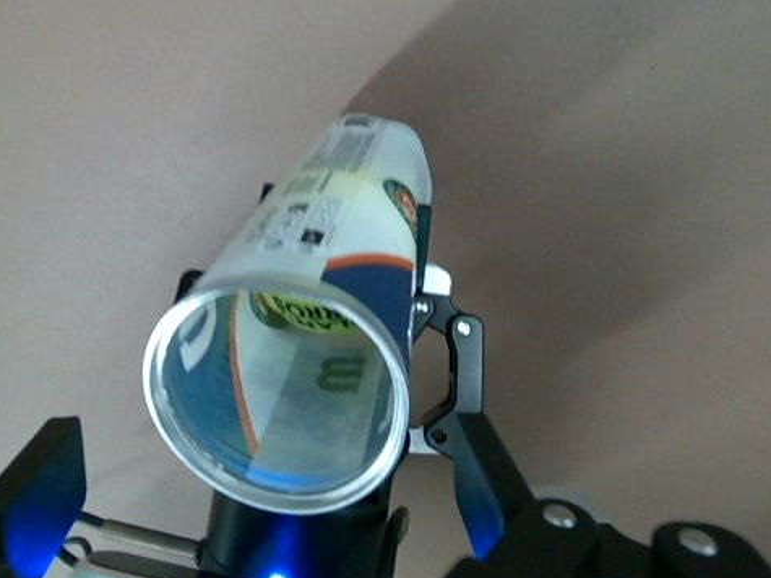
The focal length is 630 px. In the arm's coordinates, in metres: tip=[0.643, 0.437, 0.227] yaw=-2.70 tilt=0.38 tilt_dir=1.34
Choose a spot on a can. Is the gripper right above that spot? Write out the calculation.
Can: pixel (276, 367)
Going straight down, the gripper lands at: (317, 306)
Offset right in the picture ≈ -0.011 m
Offset up in the picture ≈ -0.017 m
Picture right, in the arm's axes = (cos(yaw), sin(yaw)) = (cos(-2.70), sin(-2.70)) = (-0.904, -0.427)
Picture up, in the arm's axes = (-sin(yaw), cos(yaw)) = (0.427, -0.904)
Move = offset right × picture right + offset up × picture up = -0.011 × (-0.904, -0.427) + (-0.017) × (0.427, -0.904) = (0.003, 0.020) m
Goal = tip + move = (0.643, 0.437) + (0.003, 0.020) = (0.646, 0.457) m
Length of the move = √(0.003² + 0.020²) = 0.02022 m
Lined up (within 0.02 m)? 0.02022 ≥ 0.02, so no
